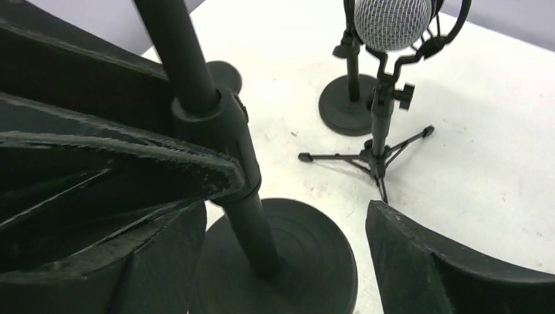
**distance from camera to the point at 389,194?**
Around 455 mm

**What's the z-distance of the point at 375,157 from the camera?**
Around 407 mm

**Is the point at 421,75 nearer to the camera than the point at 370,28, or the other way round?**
The point at 370,28

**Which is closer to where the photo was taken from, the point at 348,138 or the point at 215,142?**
The point at 215,142

